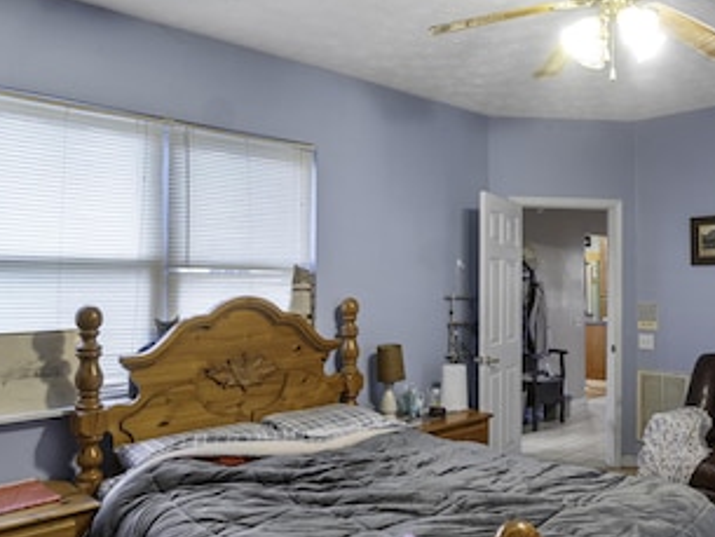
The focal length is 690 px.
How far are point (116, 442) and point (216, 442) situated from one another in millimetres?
421

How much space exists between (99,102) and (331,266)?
1.50m

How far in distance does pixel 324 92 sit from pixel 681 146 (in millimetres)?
2808

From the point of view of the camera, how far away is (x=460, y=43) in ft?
11.7

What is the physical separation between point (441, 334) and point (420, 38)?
6.75 feet

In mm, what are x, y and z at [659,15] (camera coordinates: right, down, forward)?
(1060, -885, 2324)

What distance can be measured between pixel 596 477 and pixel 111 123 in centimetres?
262

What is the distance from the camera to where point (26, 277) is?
302 centimetres

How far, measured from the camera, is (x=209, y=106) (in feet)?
11.8

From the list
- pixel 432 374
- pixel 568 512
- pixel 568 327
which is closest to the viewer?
pixel 568 512

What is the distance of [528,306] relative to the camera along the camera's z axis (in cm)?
714

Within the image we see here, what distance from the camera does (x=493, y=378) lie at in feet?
15.7

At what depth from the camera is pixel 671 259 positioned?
511cm

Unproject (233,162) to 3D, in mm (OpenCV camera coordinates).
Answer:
(-634, -551, 3659)

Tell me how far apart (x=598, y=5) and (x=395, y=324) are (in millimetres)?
2513

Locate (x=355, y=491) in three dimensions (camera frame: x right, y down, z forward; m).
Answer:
(0.00, 0.84, 2.62)

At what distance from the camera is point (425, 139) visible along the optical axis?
463cm

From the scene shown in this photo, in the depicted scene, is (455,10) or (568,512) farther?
(455,10)

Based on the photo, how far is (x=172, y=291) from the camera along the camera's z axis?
11.3ft

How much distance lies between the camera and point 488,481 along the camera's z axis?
2696 millimetres

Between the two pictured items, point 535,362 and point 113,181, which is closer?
point 113,181

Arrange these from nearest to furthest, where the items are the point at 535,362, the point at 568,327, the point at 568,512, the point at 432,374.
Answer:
1. the point at 568,512
2. the point at 432,374
3. the point at 535,362
4. the point at 568,327
